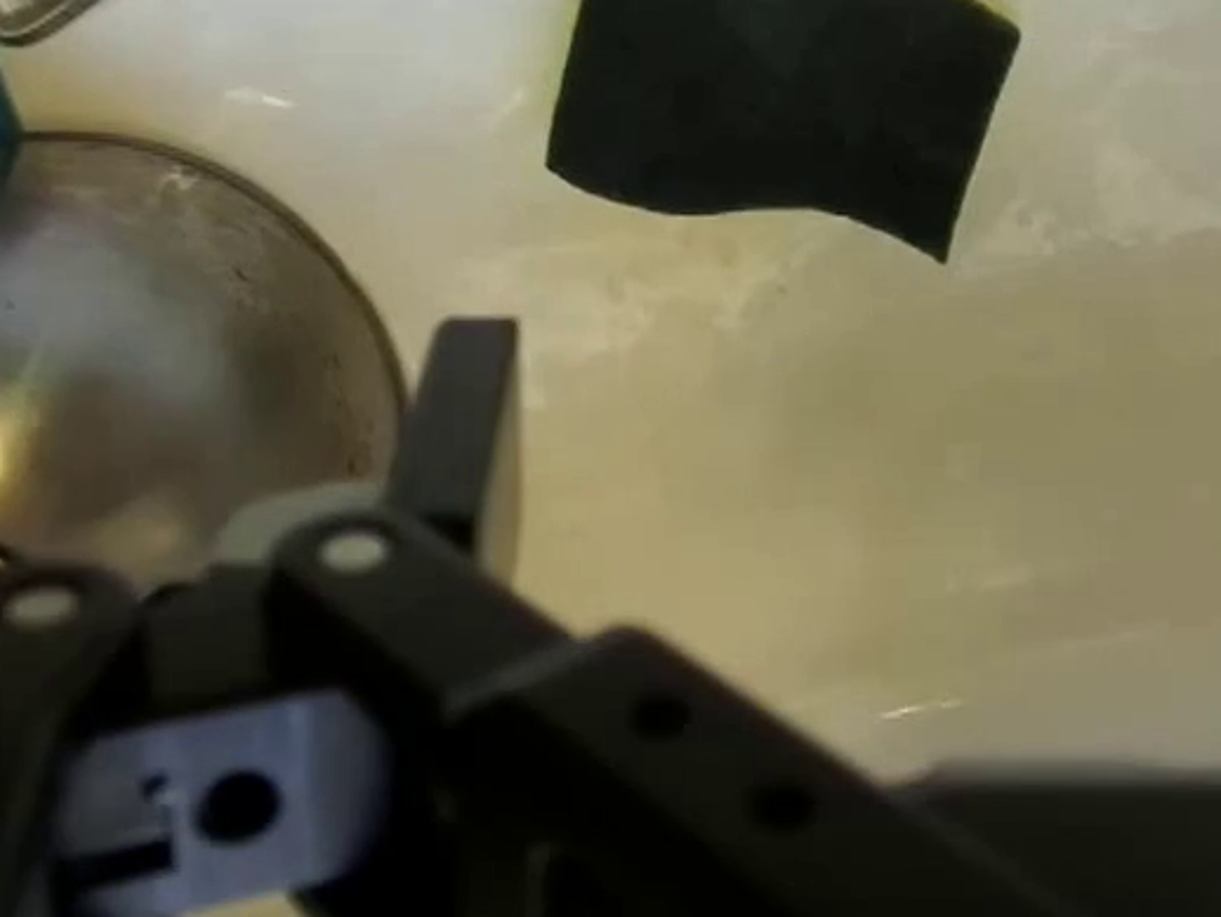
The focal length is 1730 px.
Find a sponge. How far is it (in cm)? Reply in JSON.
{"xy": [795, 86], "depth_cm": 46.5}
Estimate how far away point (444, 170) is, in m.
0.495
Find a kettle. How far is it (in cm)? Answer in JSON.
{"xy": [50, 361], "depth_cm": 41.1}
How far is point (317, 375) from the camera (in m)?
0.449
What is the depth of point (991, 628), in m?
0.523
